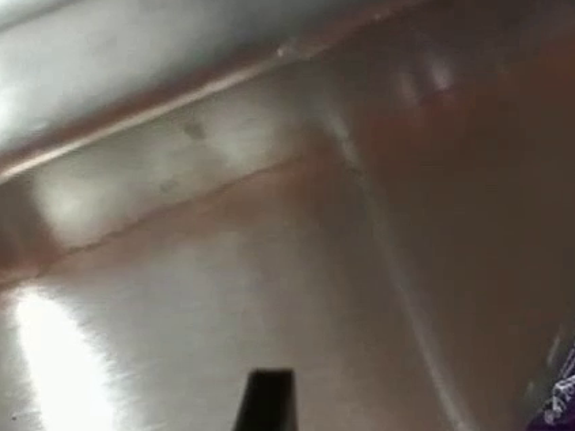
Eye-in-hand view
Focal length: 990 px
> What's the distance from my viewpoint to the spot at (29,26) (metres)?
~0.194 metres
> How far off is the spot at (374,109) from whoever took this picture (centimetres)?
~30.1 centimetres
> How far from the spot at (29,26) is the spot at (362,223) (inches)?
~5.5 inches
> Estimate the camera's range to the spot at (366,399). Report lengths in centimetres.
~31.9 centimetres
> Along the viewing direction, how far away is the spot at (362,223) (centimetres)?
~30.8 centimetres
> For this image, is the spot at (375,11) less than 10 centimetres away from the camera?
No
